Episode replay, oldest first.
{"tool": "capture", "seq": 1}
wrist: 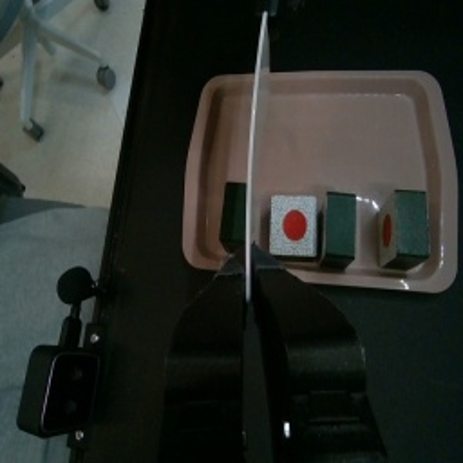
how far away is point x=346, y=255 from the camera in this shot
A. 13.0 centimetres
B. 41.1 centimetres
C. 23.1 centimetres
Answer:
C.
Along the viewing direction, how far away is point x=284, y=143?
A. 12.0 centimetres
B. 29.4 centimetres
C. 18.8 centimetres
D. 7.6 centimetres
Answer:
B.
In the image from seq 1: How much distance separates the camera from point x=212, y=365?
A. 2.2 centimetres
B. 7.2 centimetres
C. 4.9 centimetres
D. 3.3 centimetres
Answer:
B.
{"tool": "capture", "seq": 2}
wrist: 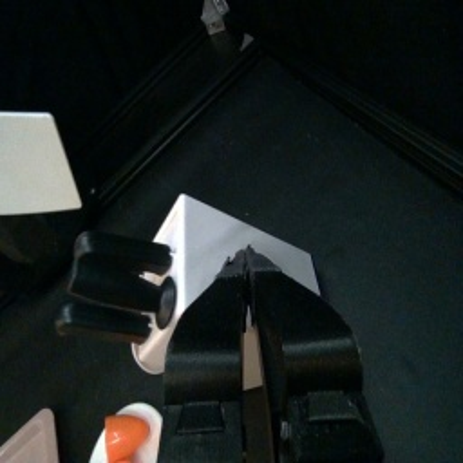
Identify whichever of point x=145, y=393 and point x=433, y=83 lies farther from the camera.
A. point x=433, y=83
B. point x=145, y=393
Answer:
B.
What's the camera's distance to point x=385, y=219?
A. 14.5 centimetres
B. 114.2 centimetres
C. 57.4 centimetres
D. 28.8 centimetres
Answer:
D.
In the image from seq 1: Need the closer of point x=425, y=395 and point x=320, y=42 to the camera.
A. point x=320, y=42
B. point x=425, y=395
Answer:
B.
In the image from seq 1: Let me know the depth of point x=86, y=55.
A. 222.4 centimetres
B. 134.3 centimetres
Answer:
B.
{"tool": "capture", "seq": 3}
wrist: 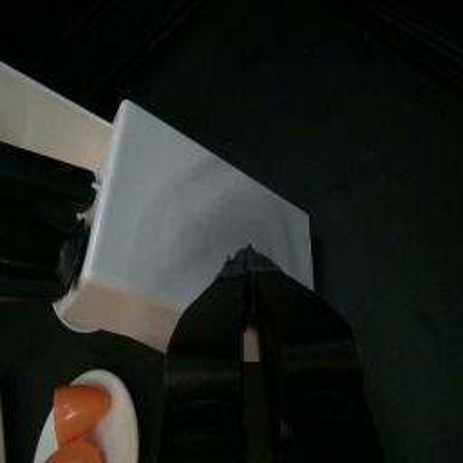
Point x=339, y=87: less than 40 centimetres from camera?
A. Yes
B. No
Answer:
A.
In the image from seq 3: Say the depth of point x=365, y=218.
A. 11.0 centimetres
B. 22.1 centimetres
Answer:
B.
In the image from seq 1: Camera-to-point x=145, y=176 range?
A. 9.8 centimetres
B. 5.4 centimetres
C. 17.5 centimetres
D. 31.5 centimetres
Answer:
D.
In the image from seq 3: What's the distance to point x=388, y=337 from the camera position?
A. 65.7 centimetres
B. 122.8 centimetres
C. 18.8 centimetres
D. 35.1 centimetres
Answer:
C.
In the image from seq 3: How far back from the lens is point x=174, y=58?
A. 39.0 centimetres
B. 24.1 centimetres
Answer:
A.
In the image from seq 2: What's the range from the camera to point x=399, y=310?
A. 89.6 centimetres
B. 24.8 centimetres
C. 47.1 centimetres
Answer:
B.
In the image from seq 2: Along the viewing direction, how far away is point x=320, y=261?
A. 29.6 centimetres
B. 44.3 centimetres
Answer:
A.
